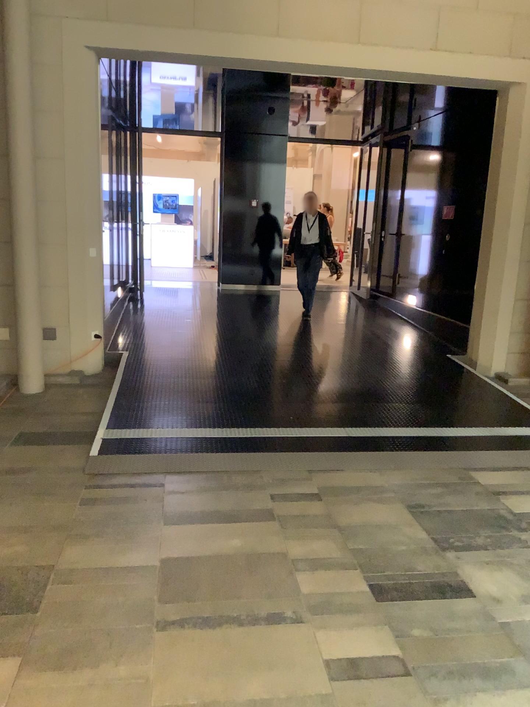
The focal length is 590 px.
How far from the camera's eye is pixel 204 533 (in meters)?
2.95

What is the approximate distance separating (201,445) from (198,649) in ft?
6.53

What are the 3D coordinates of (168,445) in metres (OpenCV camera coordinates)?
(-0.67, 0.64, 4.04)

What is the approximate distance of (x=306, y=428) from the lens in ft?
14.5

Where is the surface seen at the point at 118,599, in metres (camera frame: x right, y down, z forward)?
(-0.60, 1.01, 2.40)

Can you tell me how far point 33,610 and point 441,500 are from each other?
88.0 inches

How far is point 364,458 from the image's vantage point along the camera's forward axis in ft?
13.2

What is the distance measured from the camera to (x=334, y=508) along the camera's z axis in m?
3.28

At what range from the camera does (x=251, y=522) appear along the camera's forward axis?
3.08 meters

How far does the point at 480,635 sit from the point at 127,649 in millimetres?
1342

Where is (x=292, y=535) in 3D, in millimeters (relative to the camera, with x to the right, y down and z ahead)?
(133, 923, 2959)

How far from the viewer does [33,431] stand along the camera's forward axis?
424 centimetres

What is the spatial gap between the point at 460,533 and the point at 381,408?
186cm

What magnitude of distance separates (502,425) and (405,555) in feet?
7.23

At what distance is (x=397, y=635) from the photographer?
227cm

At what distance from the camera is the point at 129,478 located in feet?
11.6

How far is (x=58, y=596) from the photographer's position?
241 cm

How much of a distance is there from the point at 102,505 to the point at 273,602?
121 cm
